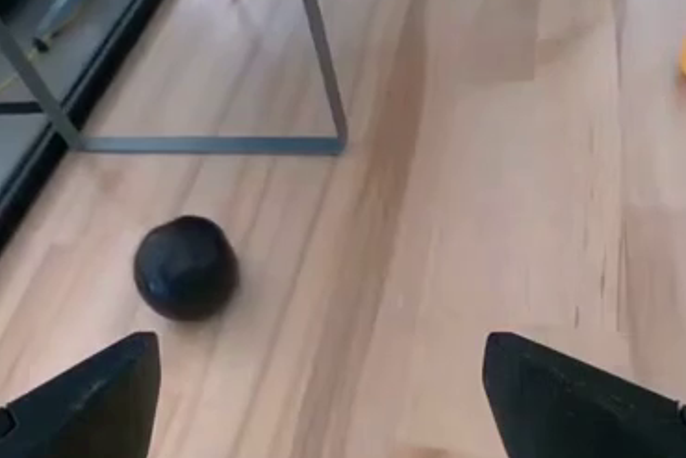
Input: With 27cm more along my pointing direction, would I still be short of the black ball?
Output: No
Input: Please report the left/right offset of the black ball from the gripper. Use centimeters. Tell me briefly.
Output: From here, 5.5cm left.
